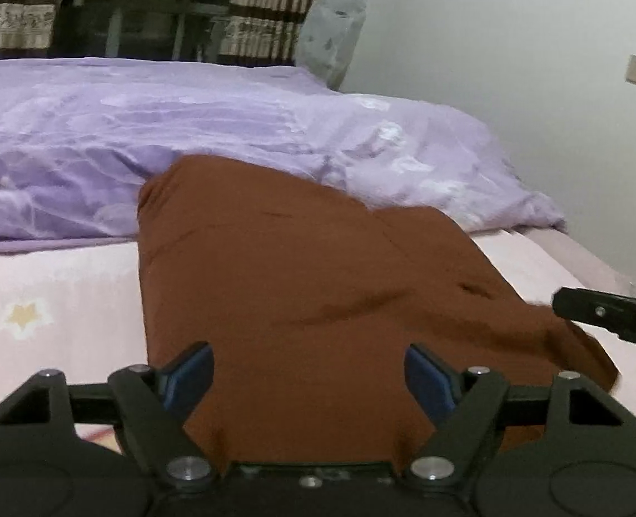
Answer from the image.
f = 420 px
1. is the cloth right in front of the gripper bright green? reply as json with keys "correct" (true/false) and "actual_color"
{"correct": false, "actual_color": "brown"}
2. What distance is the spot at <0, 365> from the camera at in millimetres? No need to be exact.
234 mm.
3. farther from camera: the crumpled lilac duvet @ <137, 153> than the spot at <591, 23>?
Nope.
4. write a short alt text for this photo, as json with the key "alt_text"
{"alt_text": "a black robot gripper in front of a brown cloth on a bed, with a purple patterned cover behind it"}
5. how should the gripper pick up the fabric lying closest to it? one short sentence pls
pinch a loose edge or fold gently and lift slowly so it doesn't snag or drag the bedding.
